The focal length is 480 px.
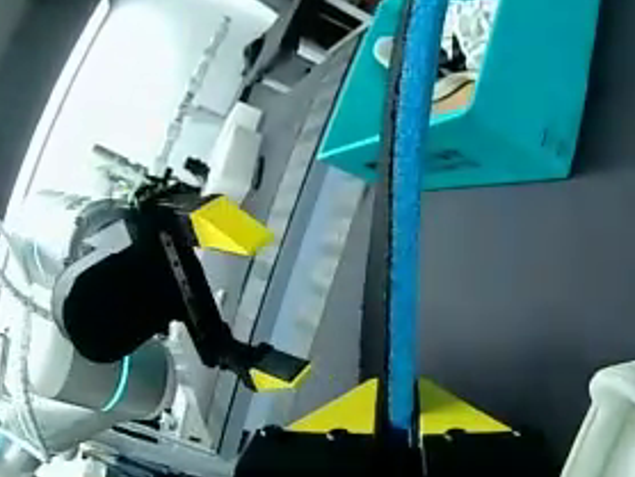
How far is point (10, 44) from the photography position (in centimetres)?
383.0

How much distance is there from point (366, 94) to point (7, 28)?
4777 millimetres

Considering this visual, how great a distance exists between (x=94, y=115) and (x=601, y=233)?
15.852 ft

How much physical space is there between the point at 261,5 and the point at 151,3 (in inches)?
46.49

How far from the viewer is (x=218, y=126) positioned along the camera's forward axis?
3981 millimetres

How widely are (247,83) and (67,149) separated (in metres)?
1.94

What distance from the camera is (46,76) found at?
13.192ft

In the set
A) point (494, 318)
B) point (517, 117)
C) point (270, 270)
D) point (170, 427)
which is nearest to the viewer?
point (517, 117)

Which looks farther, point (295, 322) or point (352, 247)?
point (295, 322)

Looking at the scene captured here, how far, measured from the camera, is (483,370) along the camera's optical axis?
1.479 ft

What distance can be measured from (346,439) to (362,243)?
72.5 centimetres

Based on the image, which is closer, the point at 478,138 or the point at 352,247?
the point at 478,138

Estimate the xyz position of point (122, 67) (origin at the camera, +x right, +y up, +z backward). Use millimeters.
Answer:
(-2034, 1662, -4363)

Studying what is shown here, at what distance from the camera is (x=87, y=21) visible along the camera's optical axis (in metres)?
4.07

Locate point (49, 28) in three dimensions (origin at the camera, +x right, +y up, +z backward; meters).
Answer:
(-2.796, 1.993, -3.952)

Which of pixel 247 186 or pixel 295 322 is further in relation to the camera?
pixel 247 186

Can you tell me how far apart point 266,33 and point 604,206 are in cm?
473.4

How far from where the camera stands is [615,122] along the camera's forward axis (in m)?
0.38

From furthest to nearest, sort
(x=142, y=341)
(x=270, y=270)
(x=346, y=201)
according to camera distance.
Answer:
(x=270, y=270) > (x=346, y=201) > (x=142, y=341)

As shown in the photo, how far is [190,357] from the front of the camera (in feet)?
6.57

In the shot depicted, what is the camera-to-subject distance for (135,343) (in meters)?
0.31

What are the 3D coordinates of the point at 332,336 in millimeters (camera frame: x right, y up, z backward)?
(22, -164, -793)

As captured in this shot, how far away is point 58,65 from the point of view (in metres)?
4.05
